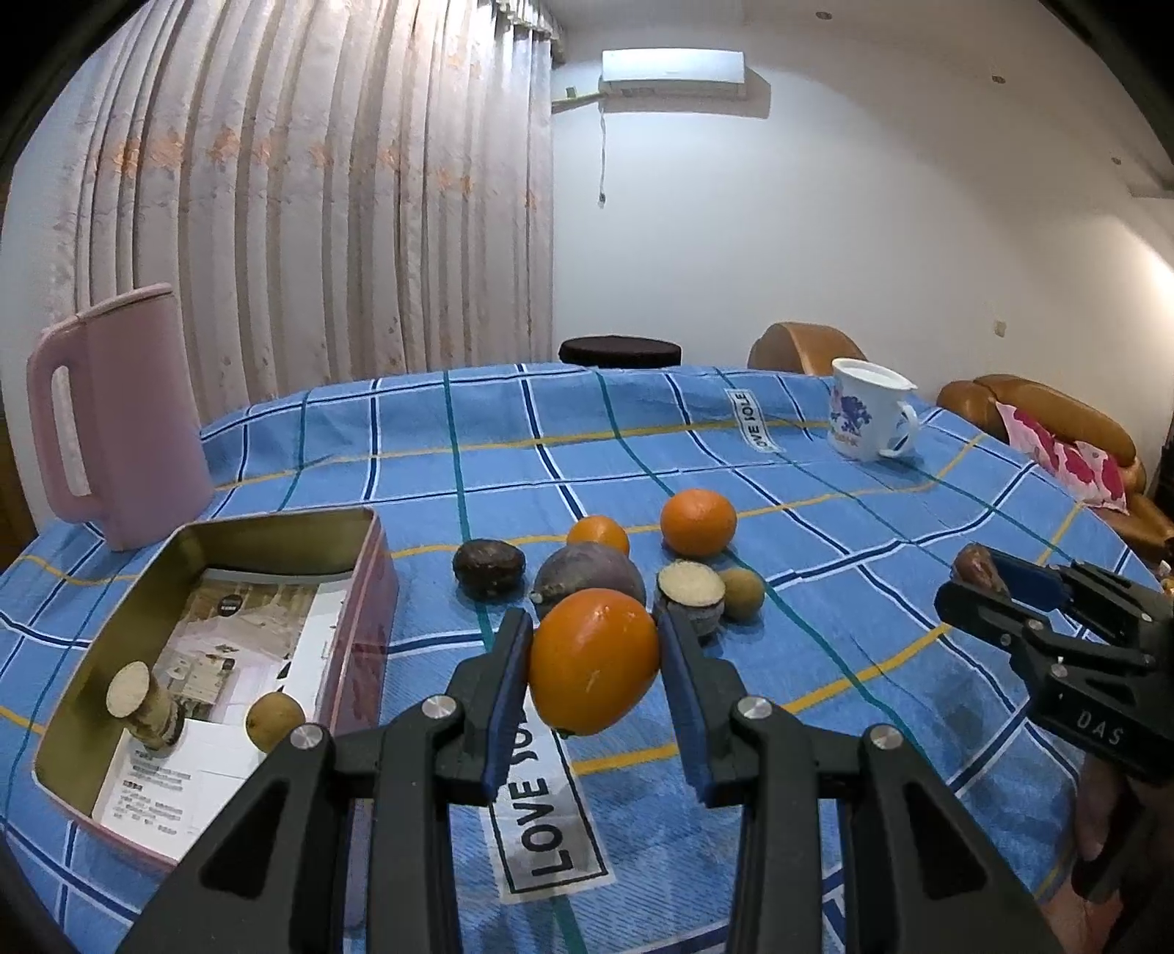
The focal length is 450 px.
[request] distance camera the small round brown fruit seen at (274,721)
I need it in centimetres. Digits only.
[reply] 12.4
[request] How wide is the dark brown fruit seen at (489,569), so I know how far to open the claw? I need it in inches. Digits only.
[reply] 1.5
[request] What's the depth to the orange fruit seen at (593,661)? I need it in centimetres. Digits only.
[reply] 10.2
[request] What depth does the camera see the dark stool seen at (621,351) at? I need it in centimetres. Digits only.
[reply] 207.4
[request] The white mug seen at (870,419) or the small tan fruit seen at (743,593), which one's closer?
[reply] small tan fruit
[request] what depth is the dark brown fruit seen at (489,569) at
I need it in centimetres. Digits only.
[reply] 22.4
